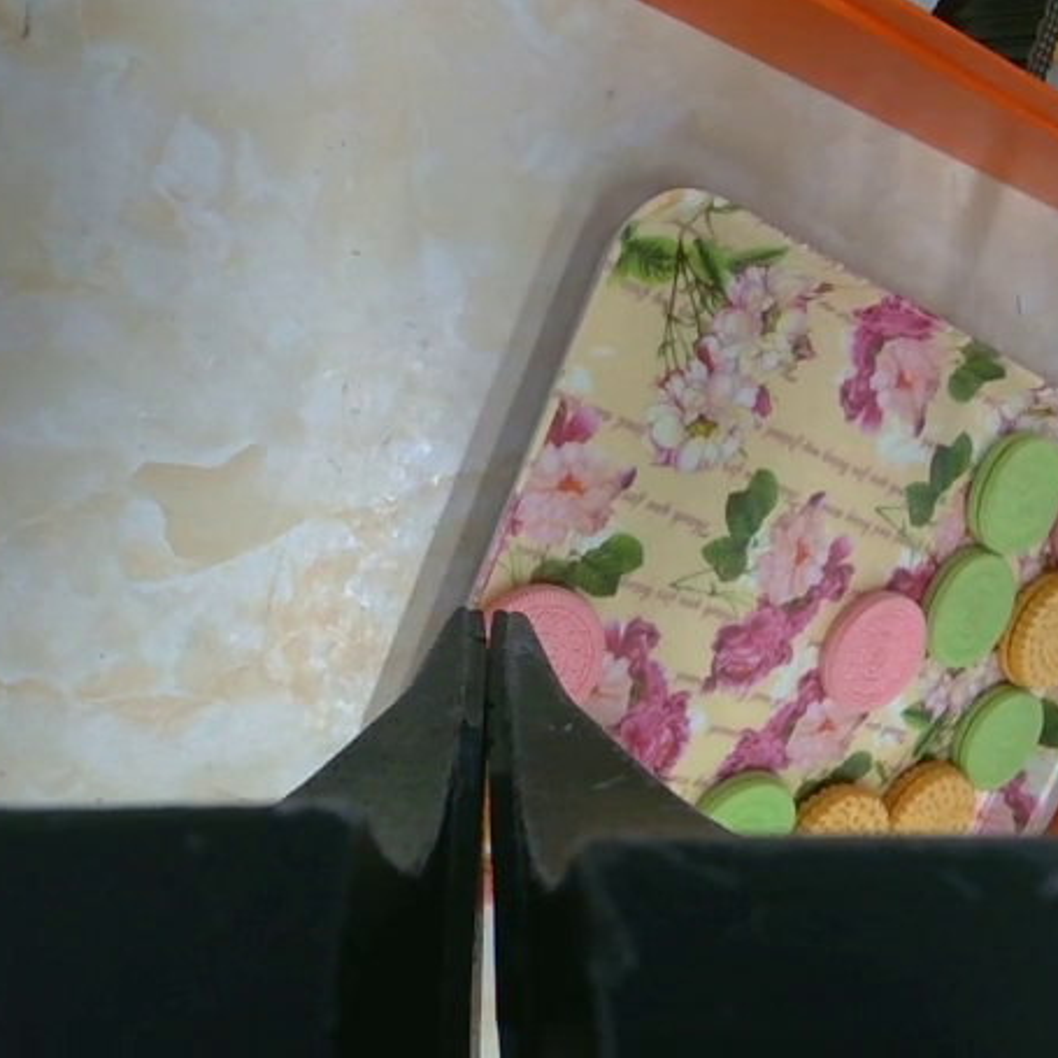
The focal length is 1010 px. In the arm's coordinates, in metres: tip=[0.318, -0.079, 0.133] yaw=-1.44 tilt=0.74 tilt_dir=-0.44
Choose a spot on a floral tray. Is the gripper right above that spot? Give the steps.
Floral tray: at (777, 412)
Spot straight below the gripper: (281, 466)
Error right in the image ≈ 0.153 m
Error up in the image ≈ 0.004 m
Image right, in the arm's axes = (cos(yaw), sin(yaw)) = (cos(-1.44), sin(-1.44)) = (0.130, -0.991)
Image up, in the arm's axes = (-sin(yaw), cos(yaw)) = (0.991, 0.130)
Move = error right × image right + error up × image up = 0.153 × (0.130, -0.991) + 0.004 × (0.991, 0.130) = (0.024, -0.151) m
Goal = tip + move = (0.318, -0.079) + (0.024, -0.151) = (0.342, -0.230) m
Distance to move = √(0.024² + (-0.151)²) = 0.153 m
Lined up (within 0.02 m)? 0.153 ≥ 0.02, so no
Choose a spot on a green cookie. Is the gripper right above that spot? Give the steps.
Green cookie: at (975, 587)
Spot straight below the gripper: (281, 466)
Error right in the image ≈ 0.248 m
Error up in the image ≈ -0.067 m
Image right, in the arm's axes = (cos(yaw), sin(yaw)) = (cos(-1.44), sin(-1.44)) = (0.130, -0.991)
Image up, in the arm's axes = (-sin(yaw), cos(yaw)) = (0.991, 0.130)
Move = error right × image right + error up × image up = 0.248 × (0.130, -0.991) + (-0.067) × (0.991, 0.130) = (-0.034, -0.254) m
Goal = tip + move = (0.318, -0.079) + (-0.034, -0.254) = (0.284, -0.333) m
Distance to move = √((-0.034)² + (-0.254)²) = 0.256 m
Lined up (within 0.02 m)? 0.256 ≥ 0.02, so no
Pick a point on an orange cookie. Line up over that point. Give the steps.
Orange cookie: at (933, 801)
Spot straight below the gripper: (281, 466)
Error right in the image ≈ 0.243 m
Error up in the image ≈ -0.153 m
Image right, in the arm's axes = (cos(yaw), sin(yaw)) = (cos(-1.44), sin(-1.44)) = (0.130, -0.991)
Image up, in the arm's axes = (-sin(yaw), cos(yaw)) = (0.991, 0.130)
Move = error right × image right + error up × image up = 0.243 × (0.130, -0.991) + (-0.153) × (0.991, 0.130) = (-0.120, -0.261) m
Goal = tip + move = (0.318, -0.079) + (-0.120, -0.261) = (0.198, -0.340) m
Distance to move = √((-0.120)² + (-0.261)²) = 0.287 m
Lined up already (within 0.02 m)? 0.287 ≥ 0.02, so no
